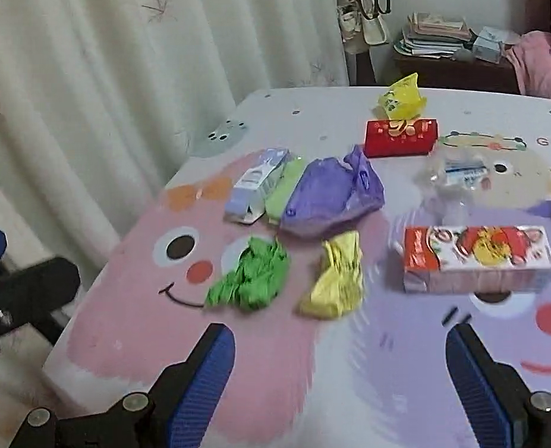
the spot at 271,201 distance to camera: 47 cm.
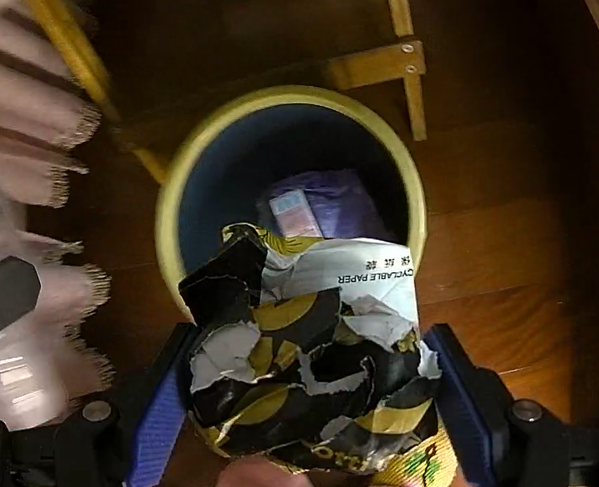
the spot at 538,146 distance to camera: 47 cm.
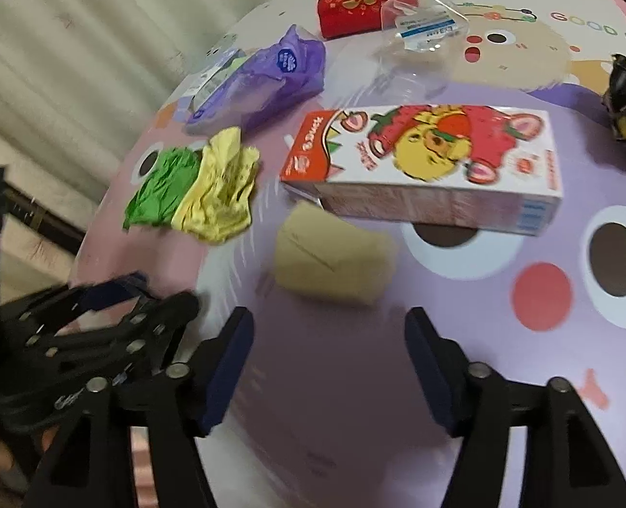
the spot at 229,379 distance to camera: 9 cm.
